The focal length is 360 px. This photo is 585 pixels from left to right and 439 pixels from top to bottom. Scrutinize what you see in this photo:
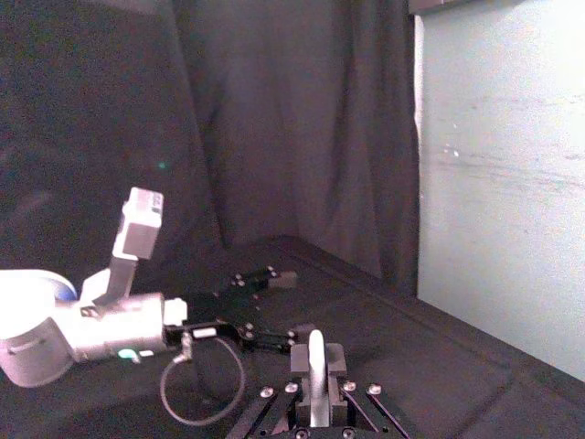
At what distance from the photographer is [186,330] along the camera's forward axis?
36.0cm

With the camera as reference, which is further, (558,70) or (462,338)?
(558,70)

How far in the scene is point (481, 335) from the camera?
476 mm

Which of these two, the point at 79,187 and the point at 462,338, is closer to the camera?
the point at 462,338

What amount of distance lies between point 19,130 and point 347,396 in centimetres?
73.9

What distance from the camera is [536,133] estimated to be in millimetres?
647

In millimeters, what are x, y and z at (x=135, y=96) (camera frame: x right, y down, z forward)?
(-297, -235, 681)

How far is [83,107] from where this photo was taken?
653 mm

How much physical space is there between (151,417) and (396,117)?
74.0cm

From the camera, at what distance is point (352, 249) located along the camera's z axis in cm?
94.7

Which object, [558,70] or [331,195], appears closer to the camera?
[558,70]

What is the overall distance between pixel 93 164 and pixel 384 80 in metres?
0.64

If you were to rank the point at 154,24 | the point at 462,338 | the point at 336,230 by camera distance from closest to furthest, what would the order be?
1. the point at 462,338
2. the point at 154,24
3. the point at 336,230

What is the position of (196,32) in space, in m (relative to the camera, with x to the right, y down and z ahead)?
(-0.184, -0.364, 0.692)

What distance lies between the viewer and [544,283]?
697 mm

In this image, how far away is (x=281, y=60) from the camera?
0.76 metres

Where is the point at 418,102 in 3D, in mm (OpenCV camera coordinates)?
(292, -271, 828)

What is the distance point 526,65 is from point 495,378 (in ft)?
1.77

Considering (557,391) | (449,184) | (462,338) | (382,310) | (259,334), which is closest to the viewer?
(259,334)

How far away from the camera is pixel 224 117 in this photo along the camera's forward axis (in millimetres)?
765

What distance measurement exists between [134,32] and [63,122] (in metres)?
0.21

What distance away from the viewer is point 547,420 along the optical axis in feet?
1.17

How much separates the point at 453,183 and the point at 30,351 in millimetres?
803
